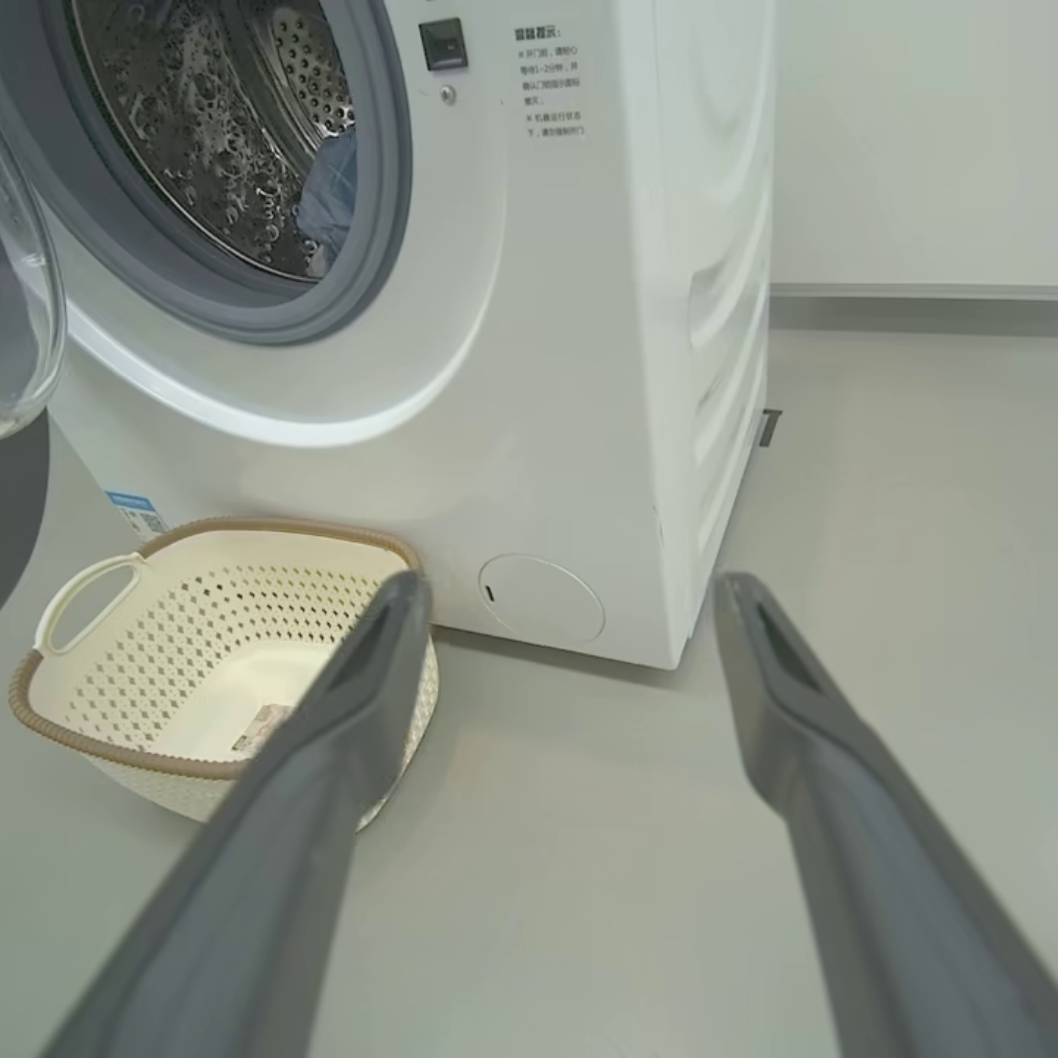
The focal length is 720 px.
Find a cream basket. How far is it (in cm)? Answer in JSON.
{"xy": [207, 644], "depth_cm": 70.1}
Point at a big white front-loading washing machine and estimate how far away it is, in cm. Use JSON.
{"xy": [468, 384], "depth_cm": 47.1}
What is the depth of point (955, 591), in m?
0.655
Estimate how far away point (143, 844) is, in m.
0.590
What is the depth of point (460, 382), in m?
0.471
